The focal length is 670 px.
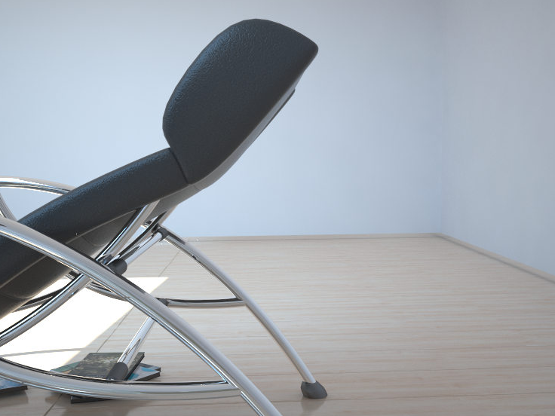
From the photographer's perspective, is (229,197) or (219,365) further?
(229,197)

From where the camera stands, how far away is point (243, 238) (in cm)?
606

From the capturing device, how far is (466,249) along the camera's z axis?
522 cm

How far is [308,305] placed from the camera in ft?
10.7

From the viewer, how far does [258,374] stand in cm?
220

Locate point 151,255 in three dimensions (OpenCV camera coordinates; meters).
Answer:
(-0.97, 0.36, 5.17)

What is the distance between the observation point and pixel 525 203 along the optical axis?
417cm

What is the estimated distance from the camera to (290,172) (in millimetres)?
6034

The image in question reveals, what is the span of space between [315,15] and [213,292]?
128 inches

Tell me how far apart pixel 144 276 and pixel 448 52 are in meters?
3.36

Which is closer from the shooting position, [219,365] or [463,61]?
[219,365]

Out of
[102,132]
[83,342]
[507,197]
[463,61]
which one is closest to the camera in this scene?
[83,342]

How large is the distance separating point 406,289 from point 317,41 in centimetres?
303

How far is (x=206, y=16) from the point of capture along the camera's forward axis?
5.92 metres

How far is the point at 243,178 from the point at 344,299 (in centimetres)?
281

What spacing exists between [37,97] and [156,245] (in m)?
1.65

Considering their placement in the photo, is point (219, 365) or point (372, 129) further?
point (372, 129)

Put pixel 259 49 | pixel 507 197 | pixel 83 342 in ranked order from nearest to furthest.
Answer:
pixel 259 49 < pixel 83 342 < pixel 507 197

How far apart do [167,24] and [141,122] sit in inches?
34.4

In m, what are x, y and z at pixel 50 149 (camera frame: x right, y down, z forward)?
(-1.98, -0.51, 5.94)

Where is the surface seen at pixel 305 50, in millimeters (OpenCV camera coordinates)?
(50, -274, 1178)

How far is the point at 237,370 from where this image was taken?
1199 millimetres

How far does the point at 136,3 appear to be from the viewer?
5886 mm
